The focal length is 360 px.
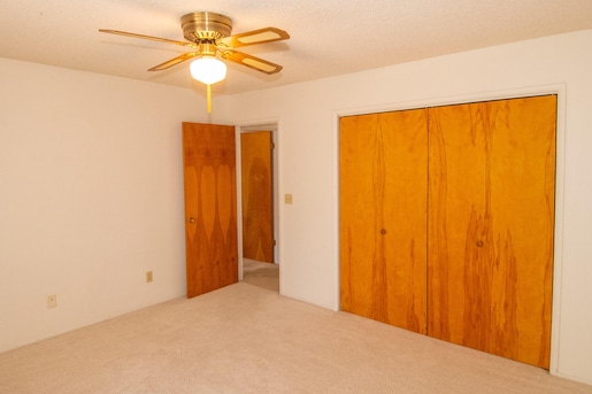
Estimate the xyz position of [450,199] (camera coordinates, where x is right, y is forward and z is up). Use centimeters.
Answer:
(127, 300, -1)

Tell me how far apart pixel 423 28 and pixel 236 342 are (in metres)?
2.77

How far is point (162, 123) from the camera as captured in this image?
12.7ft

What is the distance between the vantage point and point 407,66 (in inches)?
121

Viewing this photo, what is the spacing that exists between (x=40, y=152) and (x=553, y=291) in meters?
4.17

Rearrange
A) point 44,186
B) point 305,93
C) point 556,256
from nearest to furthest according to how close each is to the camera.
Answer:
point 556,256 < point 44,186 < point 305,93

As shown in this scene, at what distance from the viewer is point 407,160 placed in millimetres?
3188

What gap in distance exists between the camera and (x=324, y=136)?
3.66 metres

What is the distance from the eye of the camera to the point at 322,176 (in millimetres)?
3723

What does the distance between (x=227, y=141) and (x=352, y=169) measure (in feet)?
5.49

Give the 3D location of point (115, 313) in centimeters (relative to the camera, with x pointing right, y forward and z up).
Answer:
(-181, 358, -116)

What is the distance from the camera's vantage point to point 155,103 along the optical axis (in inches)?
149

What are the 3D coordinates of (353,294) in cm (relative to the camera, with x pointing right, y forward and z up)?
(57, 364, -97)

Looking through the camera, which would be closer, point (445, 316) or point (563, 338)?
point (563, 338)

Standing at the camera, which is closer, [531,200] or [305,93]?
[531,200]

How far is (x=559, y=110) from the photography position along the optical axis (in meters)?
2.48

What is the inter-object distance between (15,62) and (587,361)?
4800 millimetres

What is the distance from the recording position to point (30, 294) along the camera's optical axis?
3.00 m

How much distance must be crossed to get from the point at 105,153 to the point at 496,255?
11.7ft

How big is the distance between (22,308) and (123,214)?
1.12m

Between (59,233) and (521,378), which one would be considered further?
(59,233)

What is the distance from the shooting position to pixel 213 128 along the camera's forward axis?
13.7 ft

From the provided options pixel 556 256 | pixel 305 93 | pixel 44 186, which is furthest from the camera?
pixel 305 93
